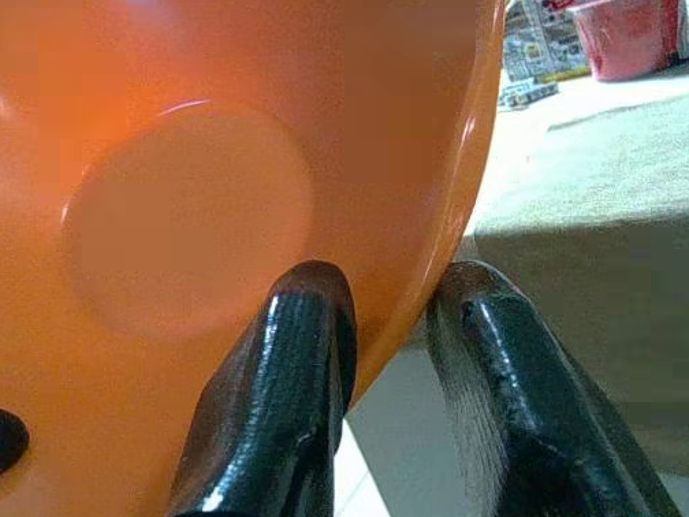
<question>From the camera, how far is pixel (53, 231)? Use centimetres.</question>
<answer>18.5 centimetres</answer>
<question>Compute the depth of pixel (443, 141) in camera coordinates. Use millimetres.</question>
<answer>107 millimetres</answer>
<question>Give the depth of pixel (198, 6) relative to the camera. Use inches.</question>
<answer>6.8 inches</answer>
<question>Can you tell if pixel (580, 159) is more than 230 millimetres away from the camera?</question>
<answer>yes</answer>
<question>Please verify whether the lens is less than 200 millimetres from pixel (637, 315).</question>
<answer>no</answer>
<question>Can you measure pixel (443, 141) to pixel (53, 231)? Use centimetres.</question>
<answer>14.2 centimetres</answer>
